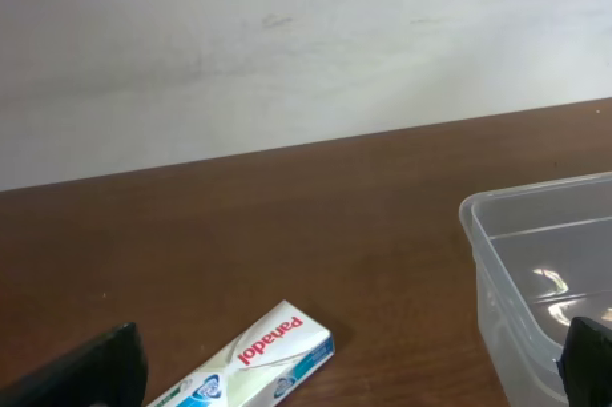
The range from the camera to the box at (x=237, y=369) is 26 cm.
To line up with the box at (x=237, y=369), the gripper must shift left.
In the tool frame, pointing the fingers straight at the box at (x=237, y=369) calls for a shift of 7 cm to the left and 14 cm down.
